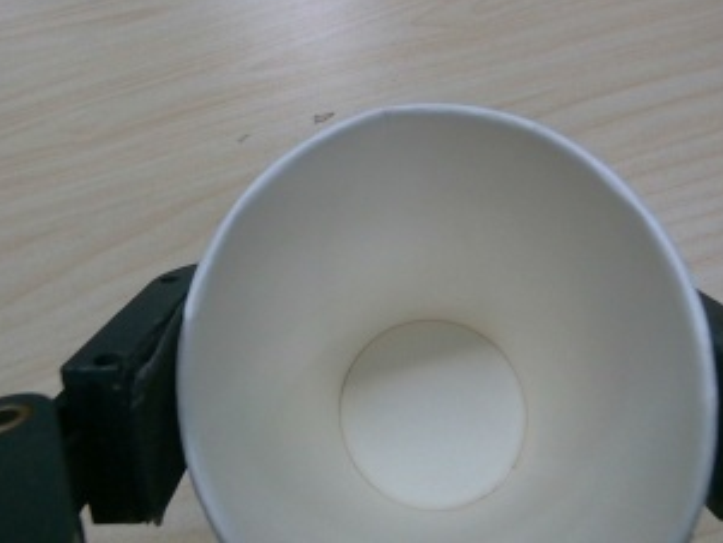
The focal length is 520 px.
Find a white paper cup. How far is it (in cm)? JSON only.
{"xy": [450, 388], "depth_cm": 14.9}
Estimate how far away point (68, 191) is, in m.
0.207
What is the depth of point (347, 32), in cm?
22.9
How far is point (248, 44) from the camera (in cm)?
23.3
